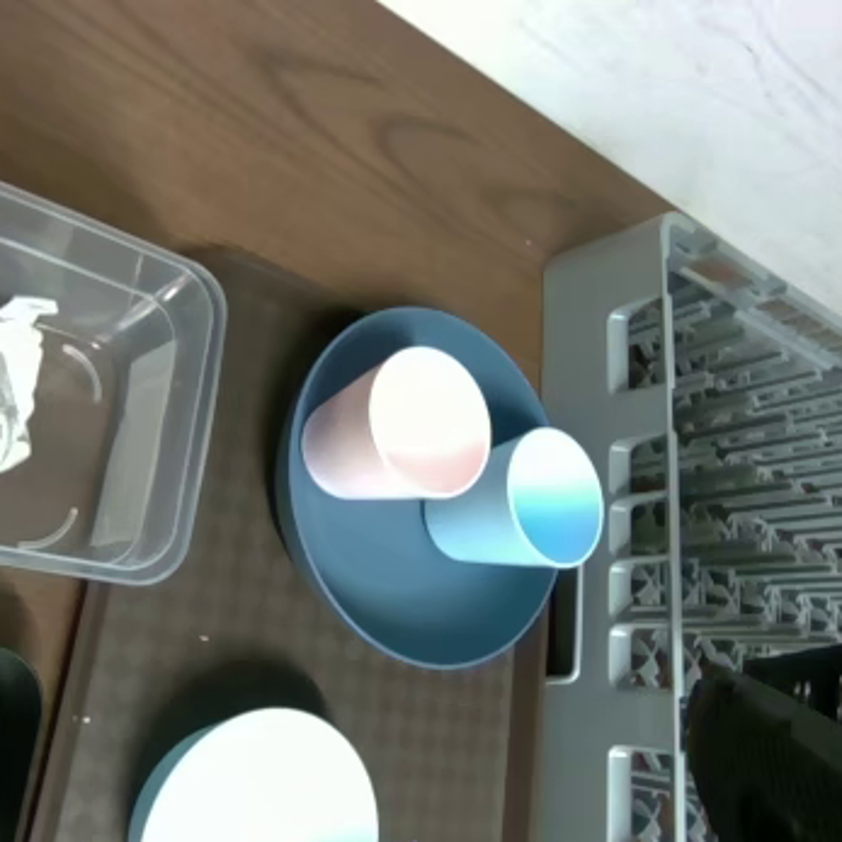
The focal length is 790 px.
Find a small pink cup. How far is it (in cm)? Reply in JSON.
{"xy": [399, 435], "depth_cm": 38.6}
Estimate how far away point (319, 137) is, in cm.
50.8
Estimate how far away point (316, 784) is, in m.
0.384
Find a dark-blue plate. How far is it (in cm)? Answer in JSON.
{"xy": [440, 610], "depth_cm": 47.0}
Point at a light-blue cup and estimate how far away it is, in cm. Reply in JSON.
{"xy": [544, 501], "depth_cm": 46.1}
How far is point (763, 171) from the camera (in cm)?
68.2
